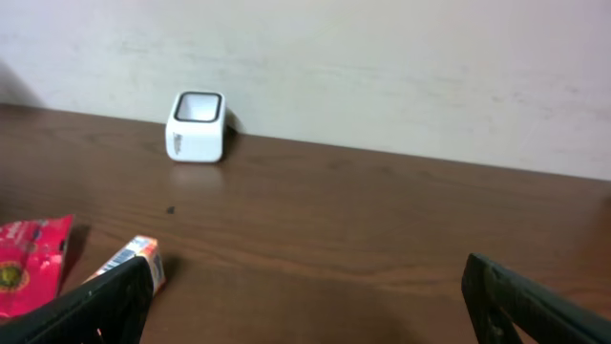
Input: How far should the hand move laterally to line up with the packet at 32,239?
Output: 259 millimeters left
Input: fingertips to the packet at 32,239, forward component along the gripper's pointing direction only?
Output: 166 millimeters
